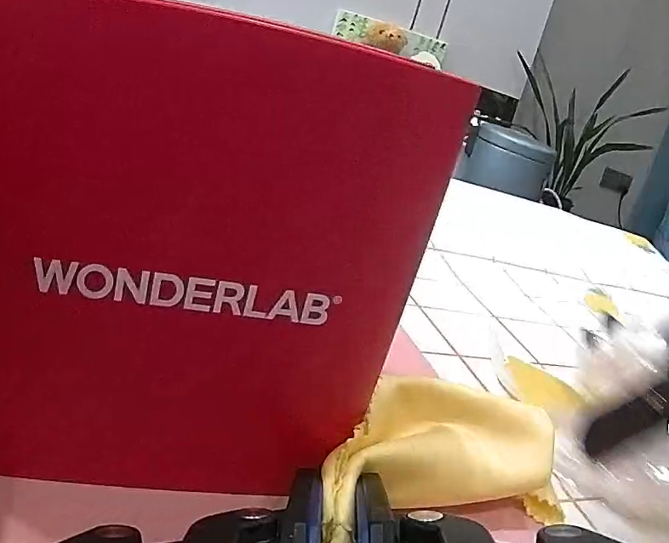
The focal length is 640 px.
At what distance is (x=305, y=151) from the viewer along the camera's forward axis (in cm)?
13.1

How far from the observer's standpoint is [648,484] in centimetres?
22.4

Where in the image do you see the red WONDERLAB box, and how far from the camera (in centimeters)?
[188,246], 13.3 centimeters

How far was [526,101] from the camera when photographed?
7.097 ft

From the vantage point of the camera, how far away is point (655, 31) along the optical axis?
2.16 m

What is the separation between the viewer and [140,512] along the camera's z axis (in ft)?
0.50

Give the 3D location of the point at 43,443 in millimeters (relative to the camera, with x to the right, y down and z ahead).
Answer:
(-74, 42, 145)

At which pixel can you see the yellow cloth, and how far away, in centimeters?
(450, 451), 16.2 centimeters

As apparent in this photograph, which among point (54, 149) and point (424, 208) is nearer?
point (54, 149)

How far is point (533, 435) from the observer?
0.617ft

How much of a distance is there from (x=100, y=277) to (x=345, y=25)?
190.1cm

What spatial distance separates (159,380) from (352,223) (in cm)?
5.8

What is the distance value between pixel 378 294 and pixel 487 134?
170.2 cm

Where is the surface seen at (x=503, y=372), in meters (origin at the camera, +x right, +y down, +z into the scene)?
(0.078, 0.045, 0.283)

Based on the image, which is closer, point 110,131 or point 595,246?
point 110,131

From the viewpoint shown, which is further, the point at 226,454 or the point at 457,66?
the point at 457,66

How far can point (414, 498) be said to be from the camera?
0.16 m

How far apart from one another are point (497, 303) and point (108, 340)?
0.27m

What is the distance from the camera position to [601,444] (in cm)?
19.8
